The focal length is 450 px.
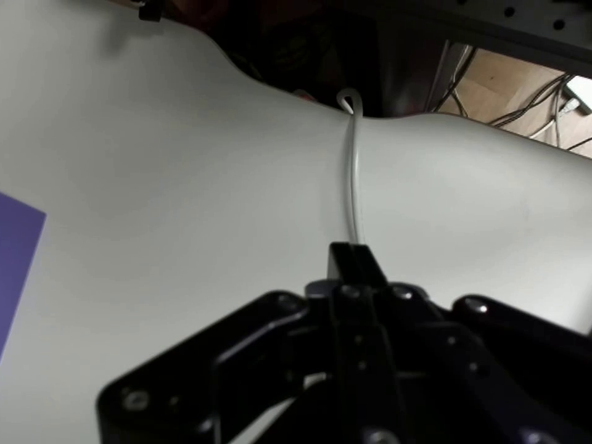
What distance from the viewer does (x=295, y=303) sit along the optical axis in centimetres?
12.1

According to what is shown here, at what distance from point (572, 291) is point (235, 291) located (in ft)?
0.987

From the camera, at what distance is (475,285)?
1.352 ft

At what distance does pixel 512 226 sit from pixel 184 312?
32.4 centimetres

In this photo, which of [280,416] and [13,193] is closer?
[280,416]

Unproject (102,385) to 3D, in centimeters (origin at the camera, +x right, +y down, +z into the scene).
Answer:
(-21.3, 18.0, 48.7)

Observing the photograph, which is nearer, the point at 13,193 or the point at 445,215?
the point at 445,215

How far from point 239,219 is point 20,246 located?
0.267 metres

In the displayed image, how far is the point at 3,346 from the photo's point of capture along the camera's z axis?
51.1 cm

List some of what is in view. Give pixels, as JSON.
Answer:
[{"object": "white cable", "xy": [355, 179]}]

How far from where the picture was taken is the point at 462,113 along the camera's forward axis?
3.795 ft

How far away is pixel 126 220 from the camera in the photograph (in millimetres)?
478

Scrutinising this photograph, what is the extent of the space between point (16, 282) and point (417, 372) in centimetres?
53.6

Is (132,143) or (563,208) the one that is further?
(132,143)

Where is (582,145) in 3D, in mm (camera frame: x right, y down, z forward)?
(662, -177, 1092)

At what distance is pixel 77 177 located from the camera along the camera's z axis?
48.9cm

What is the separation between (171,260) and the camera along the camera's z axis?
1.537ft

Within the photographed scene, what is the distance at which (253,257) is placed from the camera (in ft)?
1.480
